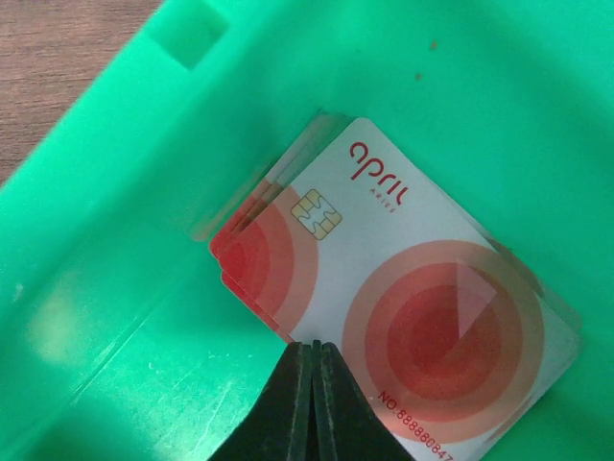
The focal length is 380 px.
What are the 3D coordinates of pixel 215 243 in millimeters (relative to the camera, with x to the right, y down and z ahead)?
(-25, 4, 106)

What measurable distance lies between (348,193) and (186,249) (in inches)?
1.94

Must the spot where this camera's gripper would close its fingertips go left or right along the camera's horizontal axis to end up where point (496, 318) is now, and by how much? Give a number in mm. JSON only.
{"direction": "right", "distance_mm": 50}

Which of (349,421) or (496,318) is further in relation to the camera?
(496,318)

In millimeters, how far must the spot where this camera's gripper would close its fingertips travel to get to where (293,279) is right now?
23

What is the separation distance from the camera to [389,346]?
9.9 cm

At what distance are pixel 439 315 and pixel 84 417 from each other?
0.107 metres

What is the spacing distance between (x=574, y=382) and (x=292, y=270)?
0.269 ft

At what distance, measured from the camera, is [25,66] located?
0.115 metres

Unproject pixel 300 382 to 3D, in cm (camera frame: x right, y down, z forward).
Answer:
(-0.1, 3.0, 7.3)

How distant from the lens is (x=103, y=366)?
0.360ft

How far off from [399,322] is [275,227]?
41 millimetres

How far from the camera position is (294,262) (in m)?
0.100

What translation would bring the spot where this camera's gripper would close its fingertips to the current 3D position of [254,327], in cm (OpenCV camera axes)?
(-1.7, -0.6, 1.7)

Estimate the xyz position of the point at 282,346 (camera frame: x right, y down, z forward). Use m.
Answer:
(-0.007, 0.035, 0.112)

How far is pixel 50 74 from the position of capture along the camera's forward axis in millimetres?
116

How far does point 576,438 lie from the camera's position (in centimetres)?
9.3

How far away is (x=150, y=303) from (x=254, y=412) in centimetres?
6.3

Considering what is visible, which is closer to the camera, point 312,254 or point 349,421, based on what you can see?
point 349,421

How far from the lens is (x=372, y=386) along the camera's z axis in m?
0.099

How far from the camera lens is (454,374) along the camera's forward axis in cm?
9.9

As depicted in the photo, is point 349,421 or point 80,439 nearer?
point 349,421

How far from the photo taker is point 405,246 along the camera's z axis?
0.099 meters

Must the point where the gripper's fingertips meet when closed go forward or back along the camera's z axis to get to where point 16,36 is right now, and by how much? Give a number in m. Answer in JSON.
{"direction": "forward", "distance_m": 0.020}
